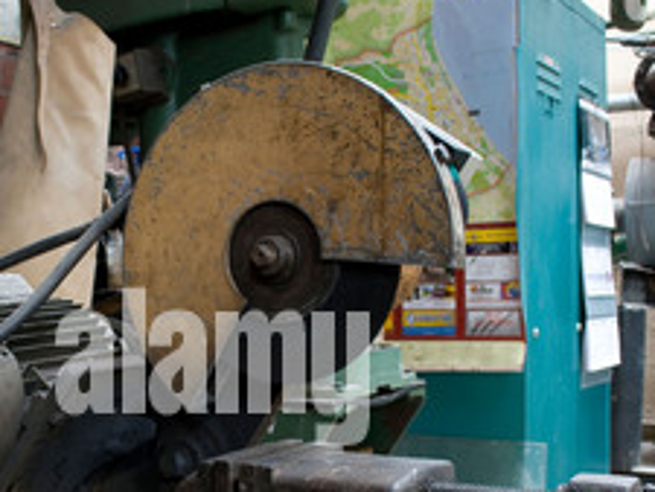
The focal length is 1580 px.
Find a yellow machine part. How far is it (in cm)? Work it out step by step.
Location: (286, 196)
Edges: (126, 237), (446, 155)
Span in the image = √((446 - 126)² + (237 - 155)²) = 330 px
Actual span ≈ 37.6 cm
Distance = focal length × actual span / span in the image = 1580 × 37.6 / 330 = 180.0 cm
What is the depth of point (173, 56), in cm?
275.6
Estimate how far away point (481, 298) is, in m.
3.707
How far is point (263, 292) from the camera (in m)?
1.839
